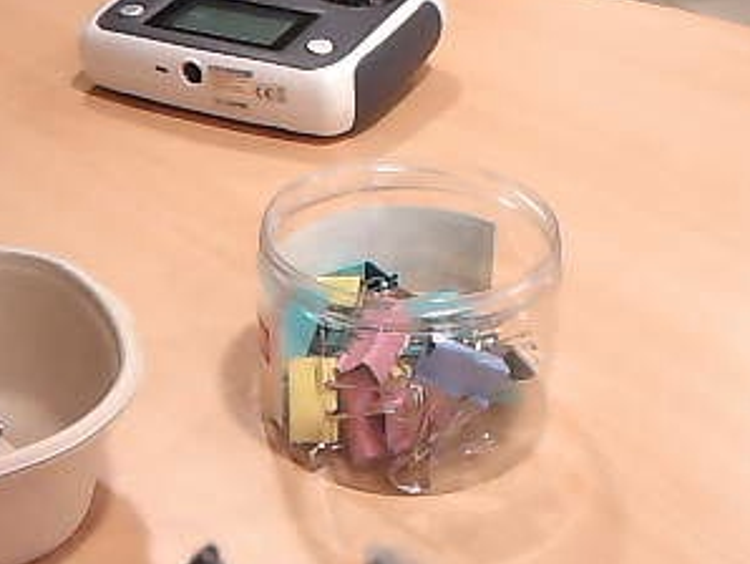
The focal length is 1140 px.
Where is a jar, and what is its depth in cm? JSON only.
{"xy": [353, 396], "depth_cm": 34.4}
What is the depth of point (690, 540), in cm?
33.2
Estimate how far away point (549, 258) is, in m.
0.35
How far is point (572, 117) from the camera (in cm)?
61.4
